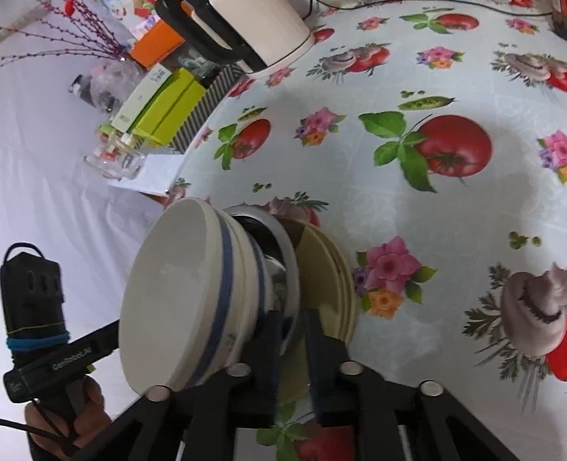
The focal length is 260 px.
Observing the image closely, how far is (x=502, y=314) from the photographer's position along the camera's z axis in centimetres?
11.1

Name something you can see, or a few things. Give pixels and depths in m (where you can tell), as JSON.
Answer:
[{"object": "white bowl", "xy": [174, 291], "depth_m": 0.160}, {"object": "white electric kettle", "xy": [260, 22]}]

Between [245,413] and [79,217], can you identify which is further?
[79,217]

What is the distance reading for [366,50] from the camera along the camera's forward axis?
0.28 metres

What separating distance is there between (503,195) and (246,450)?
0.29 metres

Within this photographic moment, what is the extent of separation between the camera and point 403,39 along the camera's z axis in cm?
25.4

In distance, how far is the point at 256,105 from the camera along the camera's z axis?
364mm

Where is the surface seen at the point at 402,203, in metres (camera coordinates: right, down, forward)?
(0.088, -0.021, 0.181)

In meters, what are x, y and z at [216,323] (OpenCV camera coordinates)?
(-0.026, 0.035, 0.093)

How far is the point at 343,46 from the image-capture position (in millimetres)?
315

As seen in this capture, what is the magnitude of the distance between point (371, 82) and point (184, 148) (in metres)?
0.35

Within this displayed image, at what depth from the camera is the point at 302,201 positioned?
238mm

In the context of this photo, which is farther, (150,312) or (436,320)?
(150,312)

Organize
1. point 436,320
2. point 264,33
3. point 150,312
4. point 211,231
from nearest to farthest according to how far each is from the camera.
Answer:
point 211,231 → point 436,320 → point 150,312 → point 264,33

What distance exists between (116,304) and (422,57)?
1341 millimetres

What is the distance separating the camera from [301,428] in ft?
0.50

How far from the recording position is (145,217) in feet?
3.50

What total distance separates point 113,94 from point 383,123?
33.66 inches
